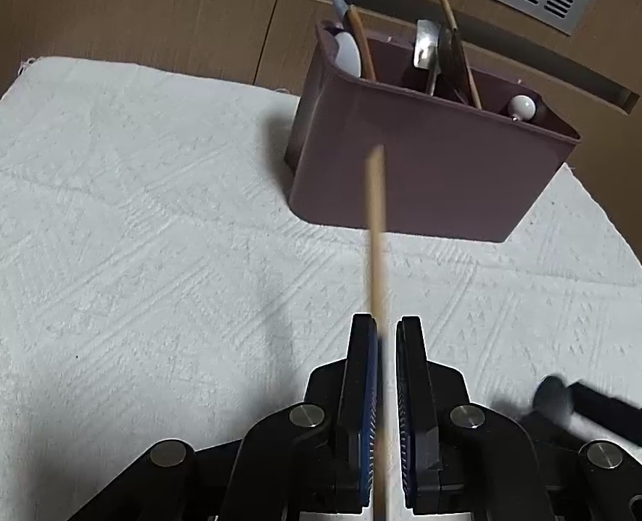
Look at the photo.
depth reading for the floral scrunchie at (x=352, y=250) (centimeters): not in view
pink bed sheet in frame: 0
depth of the white cloth at (x=92, y=272) (centimeters): 21
